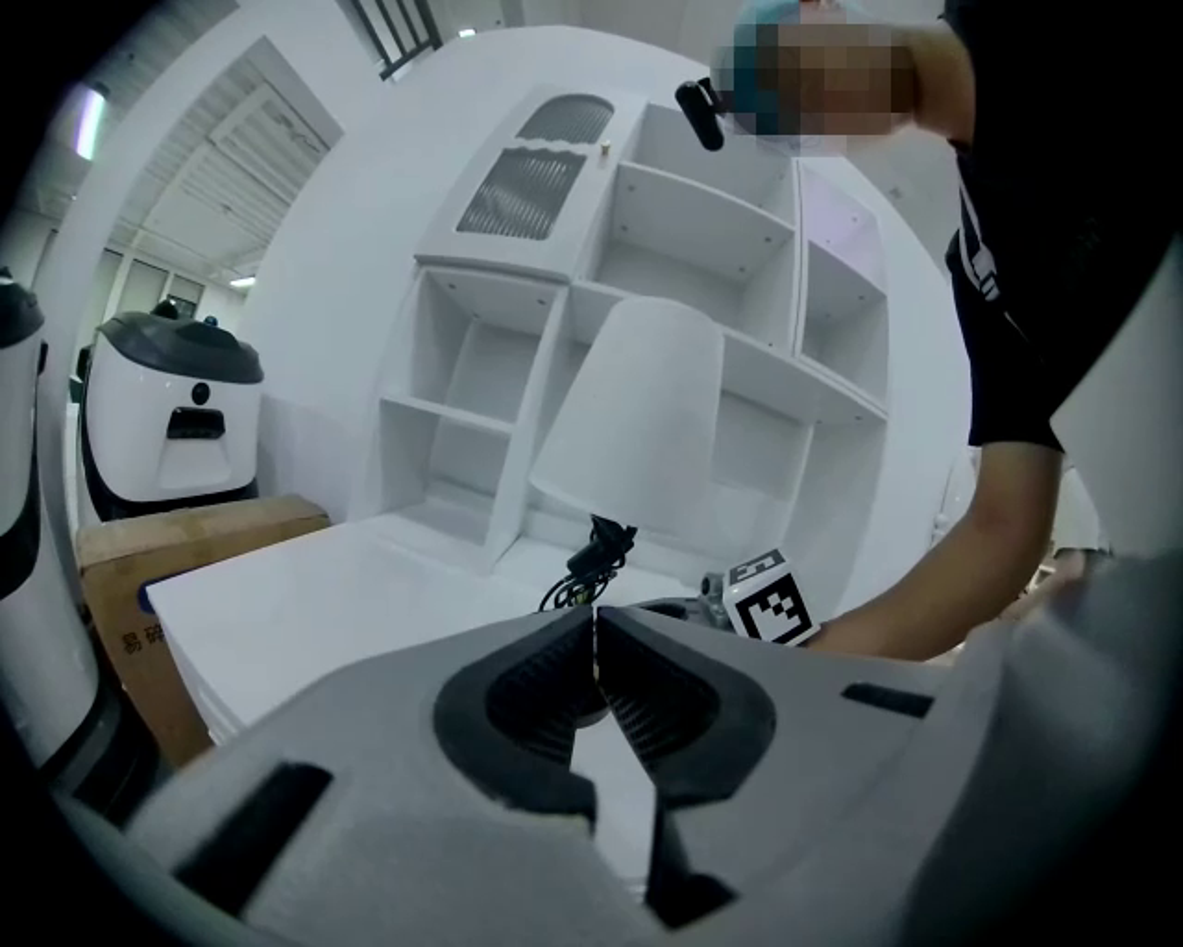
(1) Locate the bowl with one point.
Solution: I can't find the bowl in this picture.
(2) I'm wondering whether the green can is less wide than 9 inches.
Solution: I can't answer that: there isn't a green can in the photo.
